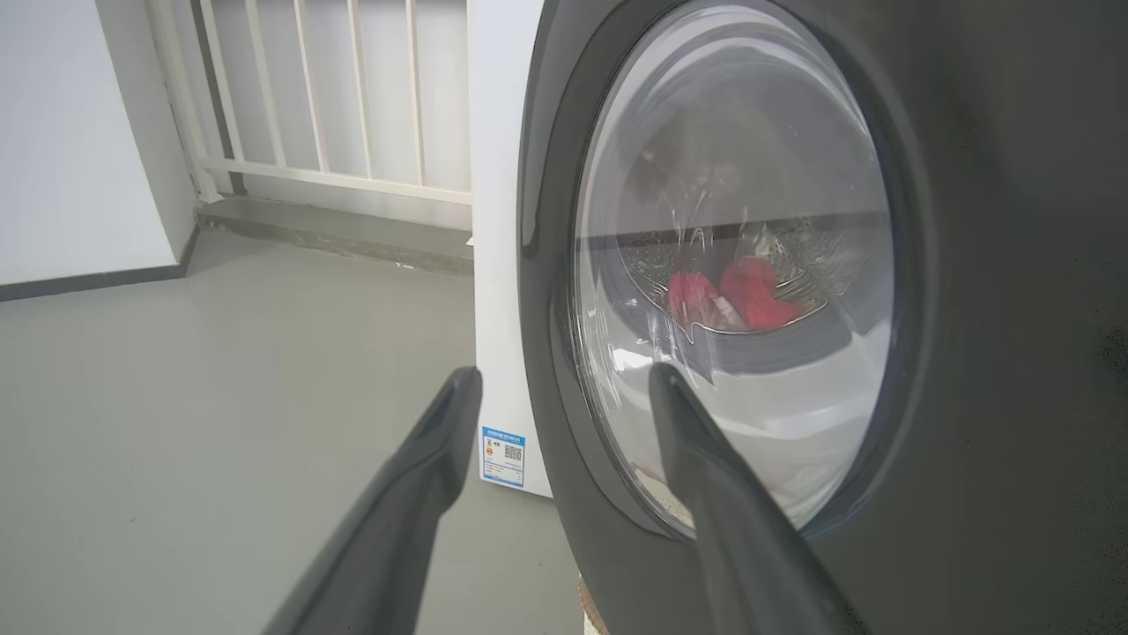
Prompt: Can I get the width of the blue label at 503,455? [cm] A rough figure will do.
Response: 7cm

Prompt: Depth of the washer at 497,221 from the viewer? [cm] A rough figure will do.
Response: 48cm

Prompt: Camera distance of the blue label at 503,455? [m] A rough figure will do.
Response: 0.66m

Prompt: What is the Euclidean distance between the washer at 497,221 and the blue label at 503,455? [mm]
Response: 361mm

